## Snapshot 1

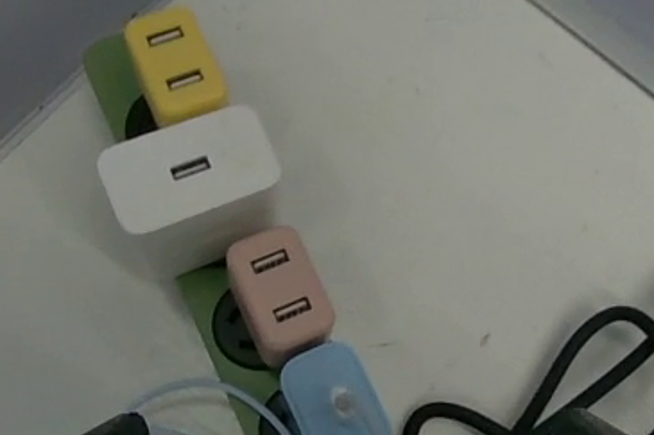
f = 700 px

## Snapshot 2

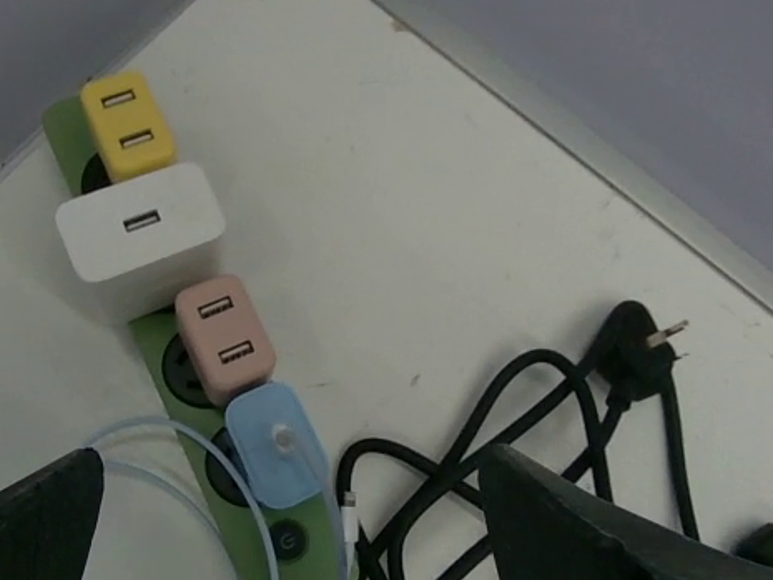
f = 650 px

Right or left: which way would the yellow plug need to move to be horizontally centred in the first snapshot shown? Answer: right
